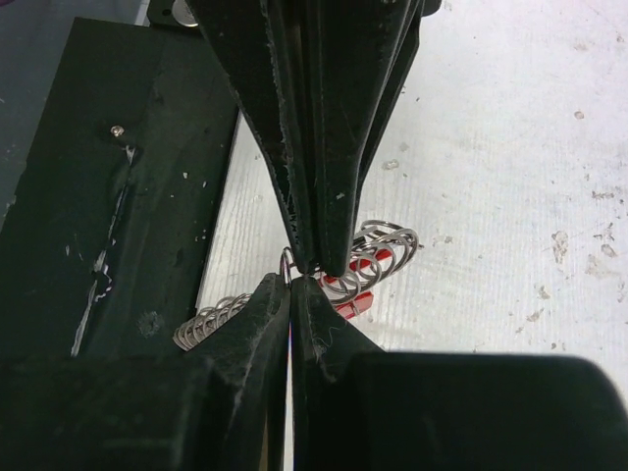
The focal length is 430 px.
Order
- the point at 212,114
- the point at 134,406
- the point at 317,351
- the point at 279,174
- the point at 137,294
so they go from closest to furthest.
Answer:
the point at 134,406, the point at 317,351, the point at 279,174, the point at 137,294, the point at 212,114

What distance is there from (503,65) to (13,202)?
359 millimetres

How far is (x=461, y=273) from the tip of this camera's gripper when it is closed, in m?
0.165

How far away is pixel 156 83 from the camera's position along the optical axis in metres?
0.300

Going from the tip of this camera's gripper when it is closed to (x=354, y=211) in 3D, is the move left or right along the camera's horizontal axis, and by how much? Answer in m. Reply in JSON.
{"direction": "right", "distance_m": 0.020}

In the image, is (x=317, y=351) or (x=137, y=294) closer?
(x=317, y=351)

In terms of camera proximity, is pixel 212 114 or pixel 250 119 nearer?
pixel 250 119

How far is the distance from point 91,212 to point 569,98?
34.6 cm

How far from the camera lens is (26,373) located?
0.033 meters

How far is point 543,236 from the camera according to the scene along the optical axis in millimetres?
287

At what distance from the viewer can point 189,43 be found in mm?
309

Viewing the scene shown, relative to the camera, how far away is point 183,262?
0.271 metres

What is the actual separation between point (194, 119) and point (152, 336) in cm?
14.9

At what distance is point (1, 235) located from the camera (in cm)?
26.7

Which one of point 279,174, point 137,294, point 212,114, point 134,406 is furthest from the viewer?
point 212,114

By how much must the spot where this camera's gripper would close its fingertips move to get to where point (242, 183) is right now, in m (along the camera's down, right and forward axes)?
(-0.053, -0.039, 0.137)

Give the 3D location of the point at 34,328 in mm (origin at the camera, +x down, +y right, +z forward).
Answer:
(57, -172, 254)

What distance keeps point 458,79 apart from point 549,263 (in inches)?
5.67

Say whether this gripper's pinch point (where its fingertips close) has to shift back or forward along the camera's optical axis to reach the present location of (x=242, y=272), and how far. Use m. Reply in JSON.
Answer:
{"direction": "forward", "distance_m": 0.122}

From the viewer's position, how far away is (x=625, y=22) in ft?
1.099

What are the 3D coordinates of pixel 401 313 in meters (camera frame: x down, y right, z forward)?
(0.049, 0.055, 0.270)

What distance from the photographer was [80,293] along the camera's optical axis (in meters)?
0.261

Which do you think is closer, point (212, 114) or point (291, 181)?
point (291, 181)

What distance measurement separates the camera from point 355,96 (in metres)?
0.087

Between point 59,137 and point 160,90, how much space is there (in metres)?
0.076

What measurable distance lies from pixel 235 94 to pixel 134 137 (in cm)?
22.7

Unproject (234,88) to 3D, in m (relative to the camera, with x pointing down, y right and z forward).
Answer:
(-0.031, -0.017, 0.090)
